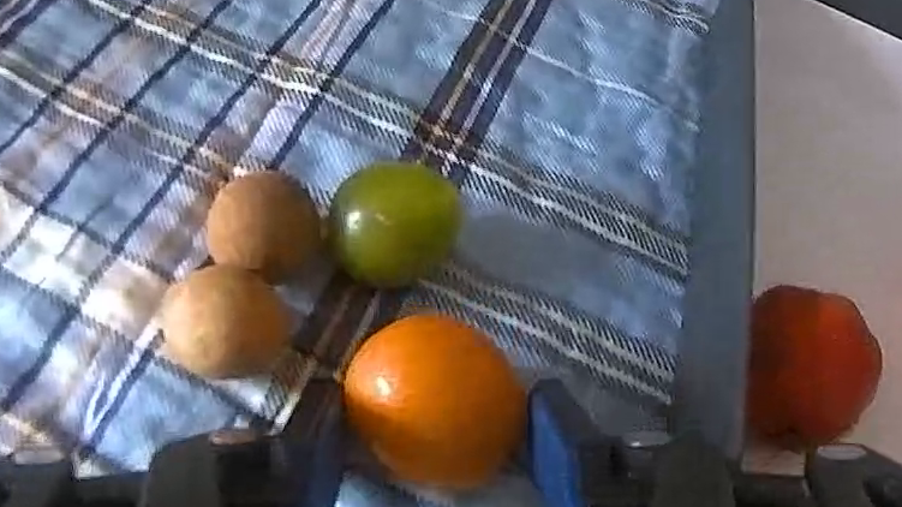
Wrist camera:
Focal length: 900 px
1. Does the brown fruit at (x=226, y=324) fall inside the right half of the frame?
No
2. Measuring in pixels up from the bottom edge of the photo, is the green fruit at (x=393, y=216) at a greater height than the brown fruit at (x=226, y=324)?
Yes
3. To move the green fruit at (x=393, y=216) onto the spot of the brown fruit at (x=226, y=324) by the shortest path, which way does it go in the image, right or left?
Left
